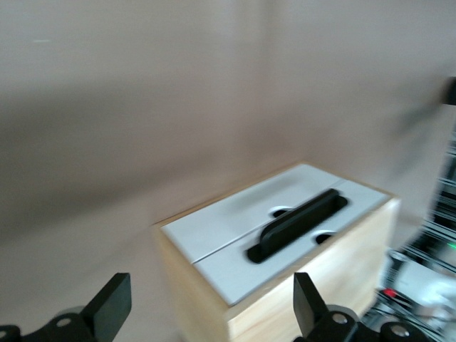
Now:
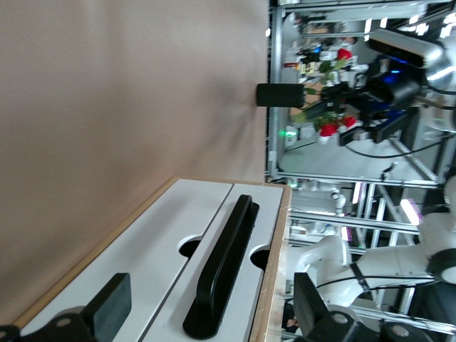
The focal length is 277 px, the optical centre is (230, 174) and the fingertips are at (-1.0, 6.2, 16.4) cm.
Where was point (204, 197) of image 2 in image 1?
[312, 183]
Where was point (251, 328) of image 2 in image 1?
[281, 271]
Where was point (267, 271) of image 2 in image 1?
[318, 247]
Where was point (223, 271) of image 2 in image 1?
[283, 233]
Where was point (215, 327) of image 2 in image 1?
[261, 260]
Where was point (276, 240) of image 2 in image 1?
[342, 231]
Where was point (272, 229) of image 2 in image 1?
[347, 223]
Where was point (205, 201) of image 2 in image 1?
[310, 186]
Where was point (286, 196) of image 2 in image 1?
[380, 203]
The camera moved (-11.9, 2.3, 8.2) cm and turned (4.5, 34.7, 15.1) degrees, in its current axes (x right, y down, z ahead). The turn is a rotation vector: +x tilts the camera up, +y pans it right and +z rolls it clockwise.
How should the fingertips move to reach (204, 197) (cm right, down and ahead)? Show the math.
Same point in image 1: (312, 183)
Lens distortion: small
Corrected for the turn = (312, 183) rotated by (-4.5, -34.7, -15.1) degrees = (143, 206)
Shift in x = 143 - 204 = -61 px
Pixels from centre = 143 - 230 = -87 px
Depth = (focal length · move right - pixels from centre · move ahead) / shift = (277 · (-11.9) - (-87) · 8.2) / (-61) = (-3296.3 - (-713.4)) / (-61) = -2582.9 / (-61) = 42.3 cm
Right of the camera = (x - centre x) · depth / focal length = (204 - 230) · 42.3 / 277 = -4.0 cm
Down from the camera = (y - centre y) · depth / focal length = (197 - 174) · 42.3 / 277 = 3.5 cm
Offset = (right, down, depth) - fingertips = (-4.0, 3.5, 42.3) - (-1.0, 6.2, 16.4) = (-3.0, -2.7, 25.9) cm
Between the fingers? no
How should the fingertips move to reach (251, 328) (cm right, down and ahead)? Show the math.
Same point in image 1: (281, 271)
Lens distortion: small
Corrected for the turn = (281, 271) rotated by (-4.5, -34.7, -15.1) degrees = (137, 307)
Shift in x = 137 - 251 = -114 px
Pixels from centre = 137 - 230 = -93 px
Depth = (focal length · move right - pixels from centre · move ahead) / shift = (277 · (-11.9) - (-93) · 8.2) / (-114) = (-3296.3 - (-762.6)) / (-114) = -2533.7 / (-114) = 22.2 cm
Right of the camera = (x - centre x) · depth / focal length = (251 - 230) · 22.2 / 277 = 1.7 cm
Down from the camera = (y - centre y) · depth / focal length = (328 - 174) · 22.2 / 277 = 12.3 cm
Offset = (right, down, depth) - fingertips = (1.7, 12.3, 22.2) - (-1.0, 6.2, 16.4) = (2.7, 6.1, 5.8) cm
Between the fingers? no
